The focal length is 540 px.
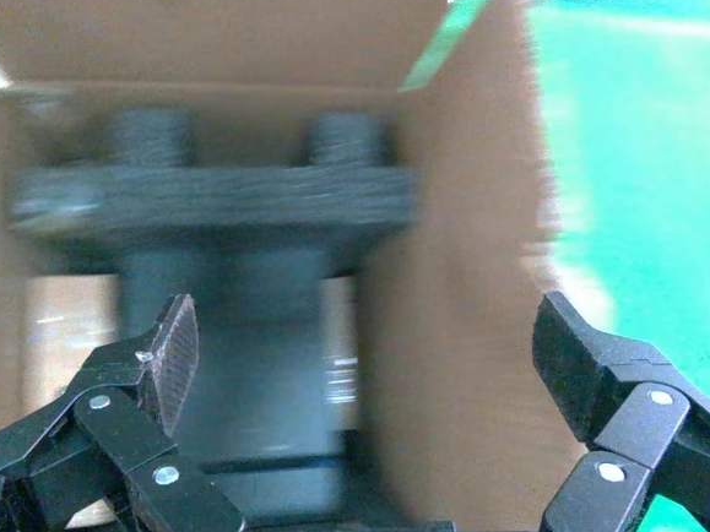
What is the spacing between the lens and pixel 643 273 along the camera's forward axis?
1.554 feet

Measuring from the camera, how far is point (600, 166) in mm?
474

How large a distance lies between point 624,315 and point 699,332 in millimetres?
80

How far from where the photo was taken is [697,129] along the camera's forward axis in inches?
19.82

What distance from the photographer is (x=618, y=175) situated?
1.565ft

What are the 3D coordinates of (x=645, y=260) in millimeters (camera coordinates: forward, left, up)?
(475, -252, 4)

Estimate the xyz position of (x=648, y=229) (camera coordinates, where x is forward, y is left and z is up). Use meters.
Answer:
(0.479, -0.256, 0.031)

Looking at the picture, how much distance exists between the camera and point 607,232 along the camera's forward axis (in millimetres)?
468

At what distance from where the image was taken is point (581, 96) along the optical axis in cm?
47.9

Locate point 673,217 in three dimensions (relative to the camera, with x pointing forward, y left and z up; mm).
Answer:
(488, -283, 43)

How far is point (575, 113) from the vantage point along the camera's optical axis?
1.561ft

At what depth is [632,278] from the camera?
0.47m

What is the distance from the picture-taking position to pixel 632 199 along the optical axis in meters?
0.48
